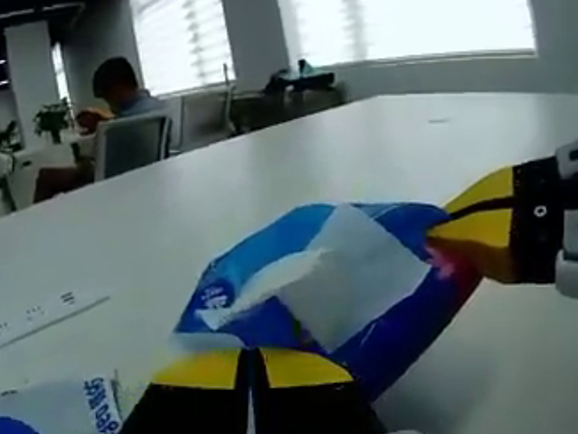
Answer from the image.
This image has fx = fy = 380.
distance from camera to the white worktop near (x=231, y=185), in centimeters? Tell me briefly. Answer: The estimated depth of the white worktop near (x=231, y=185) from the camera is 68.3 cm.
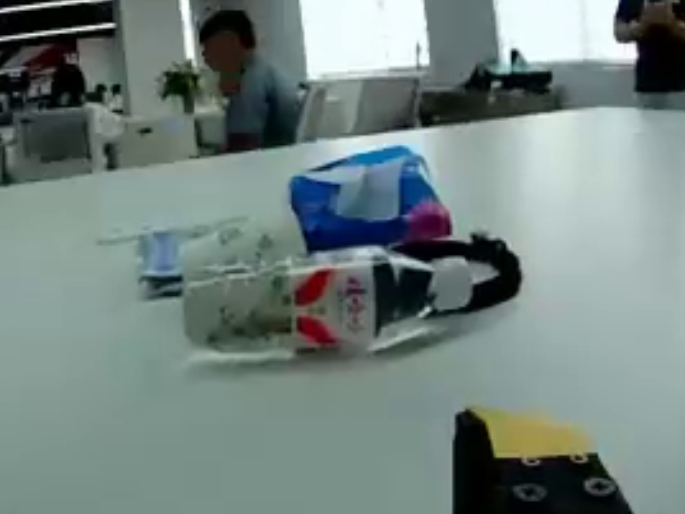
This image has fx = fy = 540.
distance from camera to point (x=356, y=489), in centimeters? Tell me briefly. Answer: The estimated depth of point (x=356, y=489) from the camera is 21.9 cm.
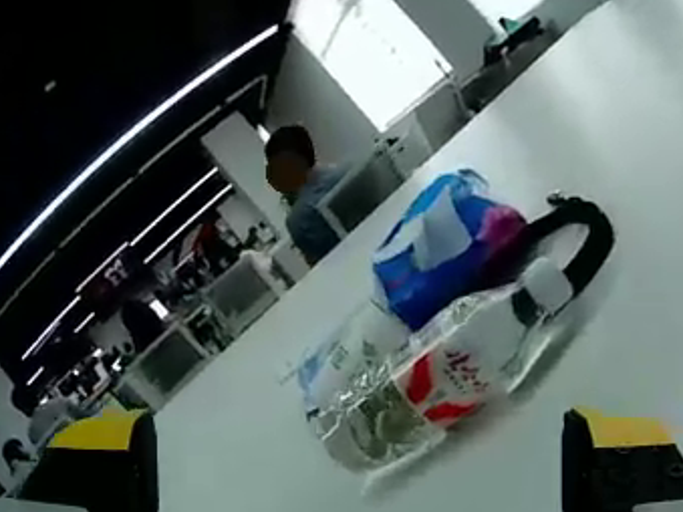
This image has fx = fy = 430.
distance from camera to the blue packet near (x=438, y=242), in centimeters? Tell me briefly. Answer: The estimated depth of the blue packet near (x=438, y=242) from the camera is 35.1 cm.
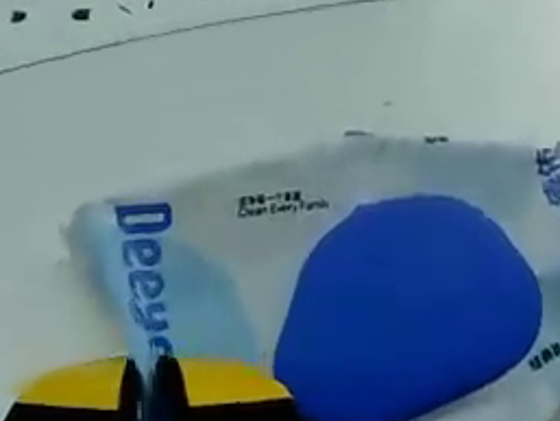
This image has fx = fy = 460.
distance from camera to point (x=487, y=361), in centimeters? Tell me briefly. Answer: The estimated depth of point (x=487, y=361) from the camera is 14.5 cm.
